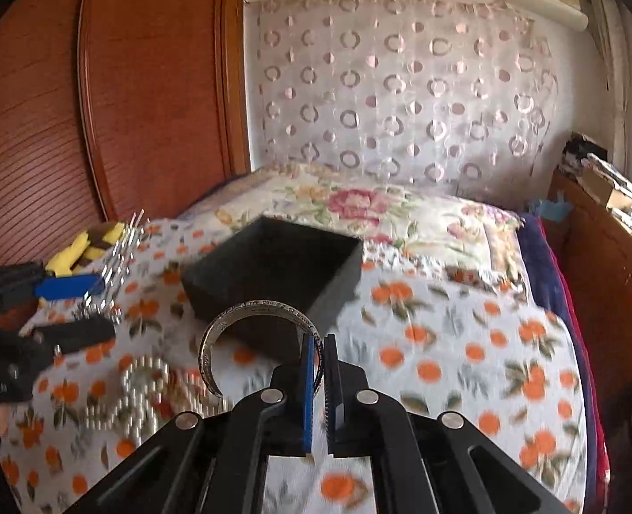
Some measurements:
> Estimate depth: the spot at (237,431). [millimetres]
Roughly 61 mm from the viewpoint.
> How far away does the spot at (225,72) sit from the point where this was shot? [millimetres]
Estimated at 1082 mm.
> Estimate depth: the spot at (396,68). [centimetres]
It's 153.3 cm away.
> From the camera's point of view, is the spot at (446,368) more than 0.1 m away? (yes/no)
Yes.
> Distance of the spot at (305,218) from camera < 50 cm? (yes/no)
No.
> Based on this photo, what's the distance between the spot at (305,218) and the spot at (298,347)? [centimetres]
About 86.5 cm, straight-line.
